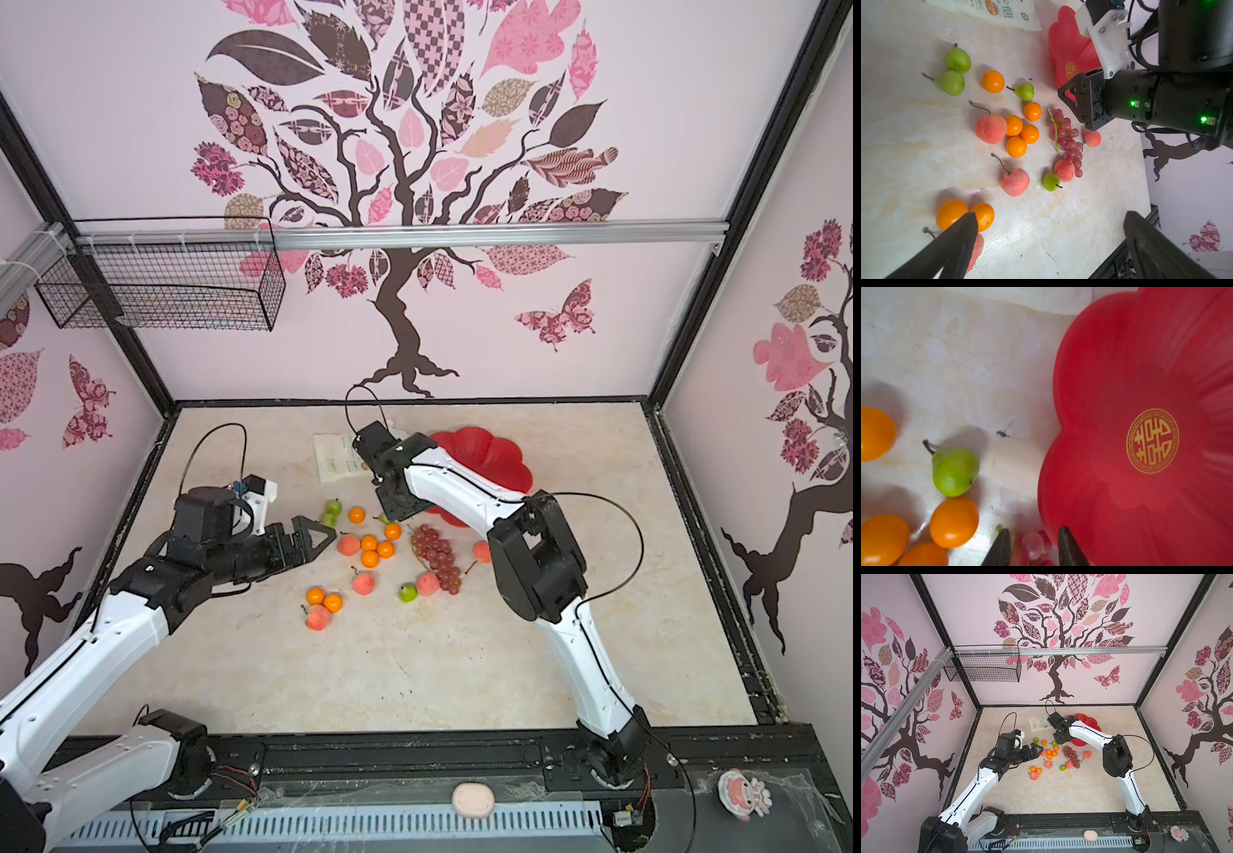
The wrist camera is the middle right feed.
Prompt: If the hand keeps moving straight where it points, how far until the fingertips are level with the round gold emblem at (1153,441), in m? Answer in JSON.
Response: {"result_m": 0.089}

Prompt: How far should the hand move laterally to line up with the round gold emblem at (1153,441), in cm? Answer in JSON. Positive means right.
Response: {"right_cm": 11.8}

